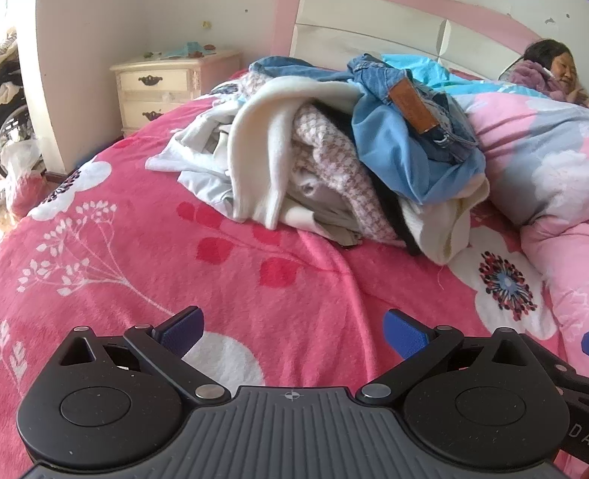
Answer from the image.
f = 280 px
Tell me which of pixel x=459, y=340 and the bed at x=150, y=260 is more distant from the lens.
The bed at x=150, y=260.
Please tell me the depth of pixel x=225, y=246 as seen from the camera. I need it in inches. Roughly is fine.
About 14 inches.
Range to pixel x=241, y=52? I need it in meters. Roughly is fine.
About 1.13 meters.
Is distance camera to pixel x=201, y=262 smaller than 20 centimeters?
Nope.
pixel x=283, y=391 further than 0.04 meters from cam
Yep.
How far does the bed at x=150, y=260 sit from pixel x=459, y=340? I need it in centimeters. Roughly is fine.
About 33 centimeters.
